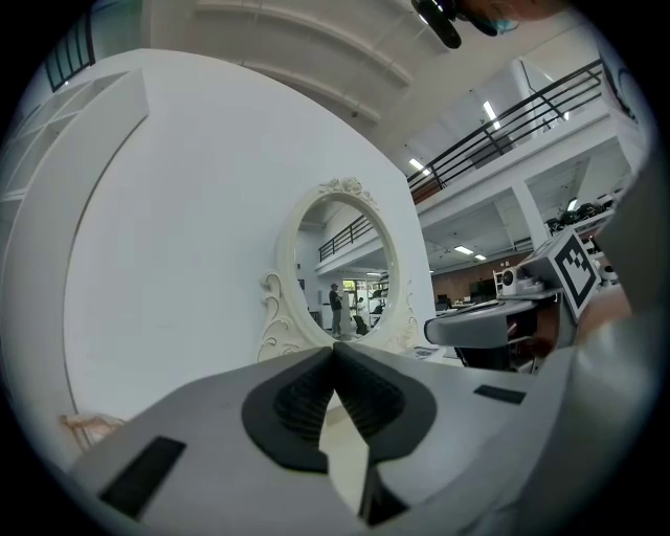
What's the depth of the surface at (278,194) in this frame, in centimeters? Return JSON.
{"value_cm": 51.4}
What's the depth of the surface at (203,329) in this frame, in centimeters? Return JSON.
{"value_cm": 32.4}
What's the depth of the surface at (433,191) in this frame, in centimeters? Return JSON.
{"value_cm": 277.7}
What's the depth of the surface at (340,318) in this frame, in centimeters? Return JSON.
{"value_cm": 50.6}
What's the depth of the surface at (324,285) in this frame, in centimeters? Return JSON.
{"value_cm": 50.8}
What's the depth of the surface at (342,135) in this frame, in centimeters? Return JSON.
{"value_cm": 81.1}
